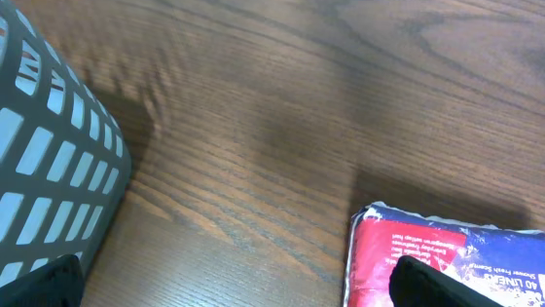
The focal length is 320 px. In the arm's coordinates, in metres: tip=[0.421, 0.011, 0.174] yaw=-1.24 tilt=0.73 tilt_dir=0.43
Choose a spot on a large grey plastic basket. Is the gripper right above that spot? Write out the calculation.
Large grey plastic basket: pixel (26, 157)
Where the gripper would land: (251, 257)
Offset right in the image ~ -0.104 m
Offset up in the image ~ 0.048 m
Image right, in the arm's axes = (cos(yaw), sin(yaw)) = (cos(-1.24), sin(-1.24)) = (0.325, -0.946)
Image up, in the arm's axes = (-sin(yaw), cos(yaw)) = (0.946, 0.325)
Move = offset right * image right + offset up * image up = -0.104 * (0.325, -0.946) + 0.048 * (0.946, 0.325) = (0.012, 0.114) m
Goal = tip + move = (0.421, 0.011) + (0.012, 0.114) = (0.433, 0.125) m
Distance to move = sqrt(0.012**2 + 0.114**2) = 0.115 m
Lined up (within 0.02 m)? 0.115 >= 0.02, so no
